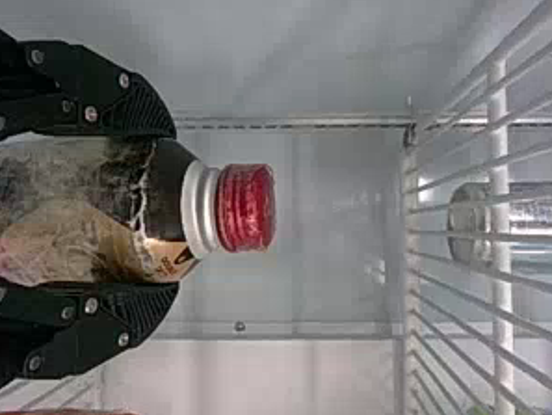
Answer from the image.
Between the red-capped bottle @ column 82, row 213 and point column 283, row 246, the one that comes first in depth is the red-capped bottle @ column 82, row 213.
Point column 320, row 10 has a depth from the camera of 17cm.
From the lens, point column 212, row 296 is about 38cm away.
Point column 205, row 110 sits 33cm from the camera.
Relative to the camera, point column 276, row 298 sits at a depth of 38cm.
